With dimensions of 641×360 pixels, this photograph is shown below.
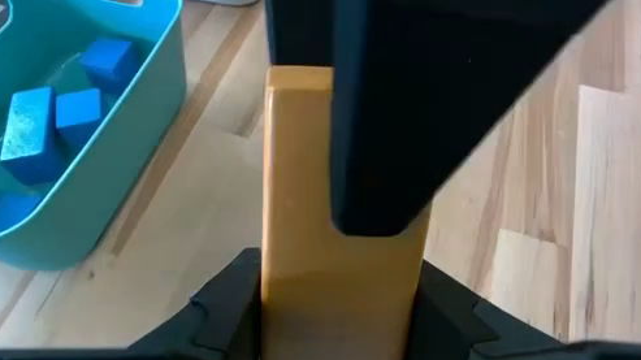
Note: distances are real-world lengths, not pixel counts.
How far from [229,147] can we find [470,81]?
26.4cm

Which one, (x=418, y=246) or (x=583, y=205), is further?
(x=583, y=205)

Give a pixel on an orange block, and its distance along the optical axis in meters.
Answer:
[329,282], 0.080 meters

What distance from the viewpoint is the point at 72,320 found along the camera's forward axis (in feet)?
0.759

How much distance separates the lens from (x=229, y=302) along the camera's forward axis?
0.073 meters

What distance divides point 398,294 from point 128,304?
0.209 m

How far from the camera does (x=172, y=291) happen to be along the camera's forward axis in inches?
9.55

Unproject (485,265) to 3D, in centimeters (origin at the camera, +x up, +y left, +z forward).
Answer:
(-5.2, -9.8, 25.8)

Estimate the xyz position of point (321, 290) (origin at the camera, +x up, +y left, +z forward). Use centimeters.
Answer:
(-2.1, 0.0, 8.0)

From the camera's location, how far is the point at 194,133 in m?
0.304

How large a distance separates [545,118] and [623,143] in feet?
0.171

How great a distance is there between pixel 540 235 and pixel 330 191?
24.1 centimetres

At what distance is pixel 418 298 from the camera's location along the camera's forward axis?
0.081m

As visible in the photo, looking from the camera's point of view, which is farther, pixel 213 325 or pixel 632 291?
pixel 632 291

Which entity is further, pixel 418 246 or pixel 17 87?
pixel 17 87

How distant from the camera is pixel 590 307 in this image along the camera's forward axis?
0.248 meters

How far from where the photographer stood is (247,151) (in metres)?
0.297

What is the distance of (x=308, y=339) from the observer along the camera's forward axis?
0.084 metres
